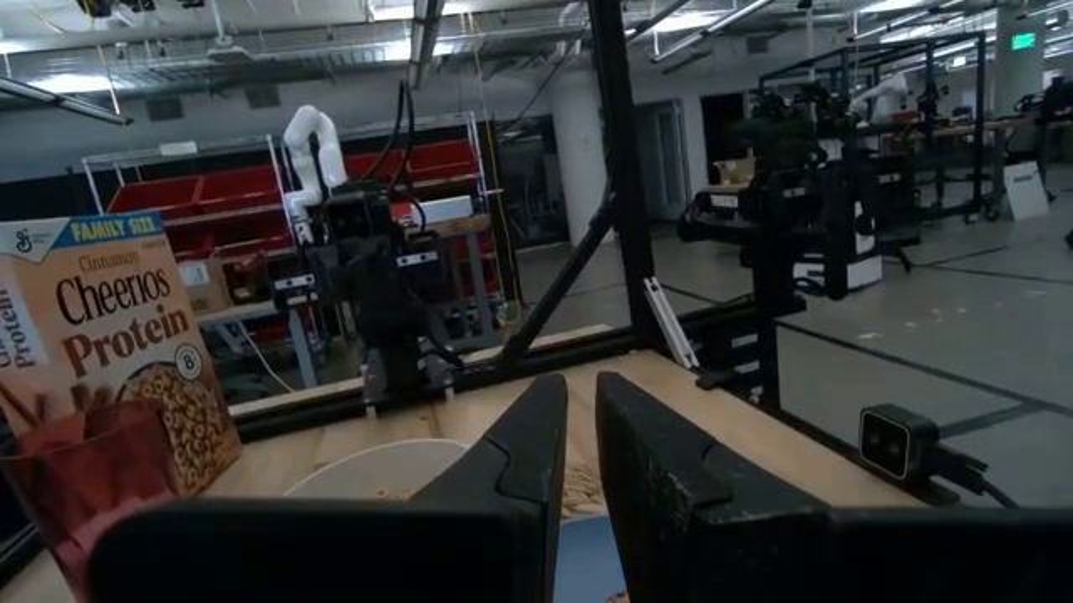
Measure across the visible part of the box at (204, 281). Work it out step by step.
Real span ≈ 25.5 cm
Edge pixels: (199, 262), (212, 312)
Apparent span = √((212 - 199)² + (312 - 262)²) = 52 px
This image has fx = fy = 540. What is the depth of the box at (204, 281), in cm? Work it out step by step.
Distance from the camera = focal length · real span / apparent span = 540 · 25.5 / 52 = 264.8 cm
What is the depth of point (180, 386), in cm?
59.3
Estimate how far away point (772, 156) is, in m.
0.819
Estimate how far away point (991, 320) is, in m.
3.190
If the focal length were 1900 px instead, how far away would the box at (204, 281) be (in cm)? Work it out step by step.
Distance from the camera = focal length · real span / apparent span = 1900 · 25.5 / 52 = 931.7 cm
